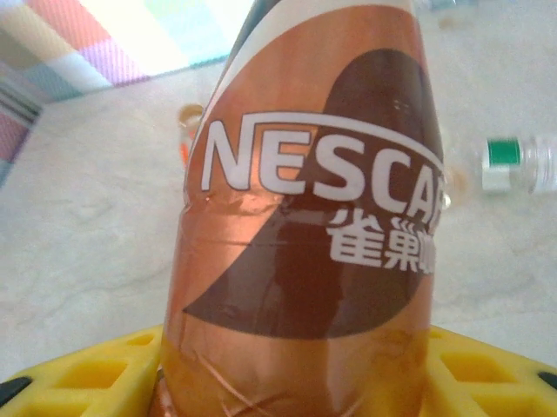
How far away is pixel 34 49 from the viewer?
570 millimetres

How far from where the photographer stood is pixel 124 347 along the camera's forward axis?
0.242 feet

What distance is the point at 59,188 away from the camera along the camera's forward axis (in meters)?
0.545

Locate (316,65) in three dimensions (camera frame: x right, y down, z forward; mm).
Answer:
(8, -27, 64)

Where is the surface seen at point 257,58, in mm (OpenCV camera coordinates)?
(-3, -30, 68)

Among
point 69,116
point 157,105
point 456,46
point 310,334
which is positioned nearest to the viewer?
point 310,334

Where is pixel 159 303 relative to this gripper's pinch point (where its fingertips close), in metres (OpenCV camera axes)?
(-0.126, 0.067, 0.277)

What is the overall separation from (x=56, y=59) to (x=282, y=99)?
682mm

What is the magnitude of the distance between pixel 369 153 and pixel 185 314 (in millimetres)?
46

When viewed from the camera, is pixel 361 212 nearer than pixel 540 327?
Yes

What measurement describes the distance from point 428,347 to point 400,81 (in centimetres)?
5.4

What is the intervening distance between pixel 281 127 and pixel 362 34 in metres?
0.025

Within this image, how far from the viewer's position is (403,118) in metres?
0.066

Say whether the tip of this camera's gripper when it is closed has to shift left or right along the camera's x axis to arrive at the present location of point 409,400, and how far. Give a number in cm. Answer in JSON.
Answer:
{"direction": "right", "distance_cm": 2.3}

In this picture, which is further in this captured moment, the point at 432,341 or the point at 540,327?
the point at 540,327

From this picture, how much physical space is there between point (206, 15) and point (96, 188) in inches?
11.54

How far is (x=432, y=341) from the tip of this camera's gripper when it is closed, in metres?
0.038

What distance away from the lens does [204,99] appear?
0.488 metres

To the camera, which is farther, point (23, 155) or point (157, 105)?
point (23, 155)

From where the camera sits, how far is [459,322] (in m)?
0.251

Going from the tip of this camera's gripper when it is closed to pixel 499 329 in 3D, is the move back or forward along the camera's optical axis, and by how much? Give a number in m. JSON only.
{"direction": "forward", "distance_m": 0.147}

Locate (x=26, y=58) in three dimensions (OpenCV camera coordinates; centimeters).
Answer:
(-43.2, -26.4, 59.1)

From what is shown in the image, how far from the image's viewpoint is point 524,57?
31.8cm

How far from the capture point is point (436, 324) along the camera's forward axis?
0.257 m

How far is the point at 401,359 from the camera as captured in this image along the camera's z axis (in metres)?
0.060

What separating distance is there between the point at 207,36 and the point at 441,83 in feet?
1.062

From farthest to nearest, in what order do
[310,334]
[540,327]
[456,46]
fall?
[456,46], [540,327], [310,334]
